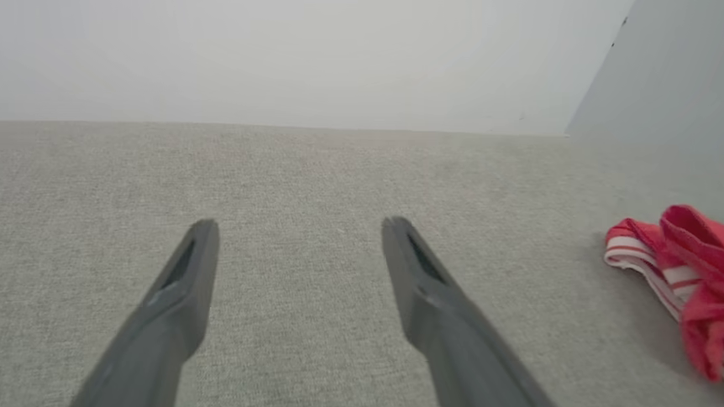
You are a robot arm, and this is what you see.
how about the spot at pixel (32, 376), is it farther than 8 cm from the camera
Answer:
yes
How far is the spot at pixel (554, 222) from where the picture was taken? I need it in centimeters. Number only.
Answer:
33.0
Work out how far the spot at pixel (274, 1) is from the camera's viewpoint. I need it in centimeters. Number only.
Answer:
47.9
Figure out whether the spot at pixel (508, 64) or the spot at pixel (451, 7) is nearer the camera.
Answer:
spot at pixel (451, 7)
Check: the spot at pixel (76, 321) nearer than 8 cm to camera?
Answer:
no
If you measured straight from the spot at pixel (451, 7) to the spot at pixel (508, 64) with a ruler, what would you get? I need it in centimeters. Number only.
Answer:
15.4
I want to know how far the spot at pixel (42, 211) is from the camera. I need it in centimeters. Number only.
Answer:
23.2
